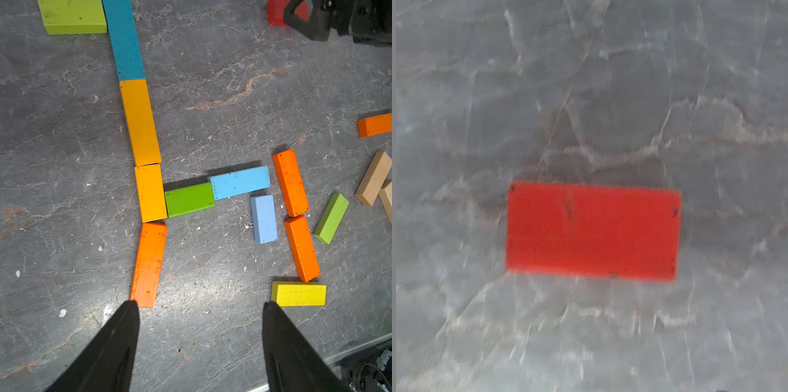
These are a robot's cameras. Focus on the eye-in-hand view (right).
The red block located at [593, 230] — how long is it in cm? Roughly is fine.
about 6 cm
